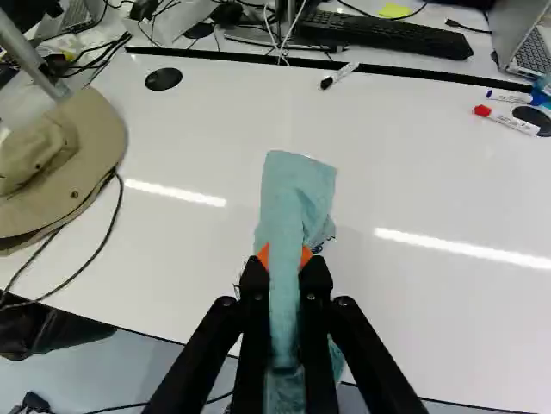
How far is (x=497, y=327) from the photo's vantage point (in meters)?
0.254

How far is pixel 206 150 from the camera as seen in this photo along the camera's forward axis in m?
0.390

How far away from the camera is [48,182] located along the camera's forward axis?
0.333 meters

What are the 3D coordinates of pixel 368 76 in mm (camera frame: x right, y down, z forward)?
(200, -322, 475)

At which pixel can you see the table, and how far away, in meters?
(207, 233), 0.319 meters

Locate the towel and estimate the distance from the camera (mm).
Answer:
(297, 190), 145 mm

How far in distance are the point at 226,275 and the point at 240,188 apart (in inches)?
5.71

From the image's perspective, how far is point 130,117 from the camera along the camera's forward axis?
0.432 metres

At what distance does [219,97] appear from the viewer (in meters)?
0.453

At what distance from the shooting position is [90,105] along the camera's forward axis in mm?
396

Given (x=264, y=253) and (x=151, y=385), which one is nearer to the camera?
(x=264, y=253)

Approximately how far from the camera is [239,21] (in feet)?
1.794

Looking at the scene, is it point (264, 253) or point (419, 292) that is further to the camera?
point (419, 292)

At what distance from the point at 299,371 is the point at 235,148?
0.365 metres

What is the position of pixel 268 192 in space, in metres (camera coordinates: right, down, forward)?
(-0.011, -0.016, 0.148)

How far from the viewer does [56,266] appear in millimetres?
300

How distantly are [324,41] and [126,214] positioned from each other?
0.590 metres

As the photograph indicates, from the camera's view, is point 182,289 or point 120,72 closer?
point 182,289

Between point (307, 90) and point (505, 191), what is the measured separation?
16.43 inches
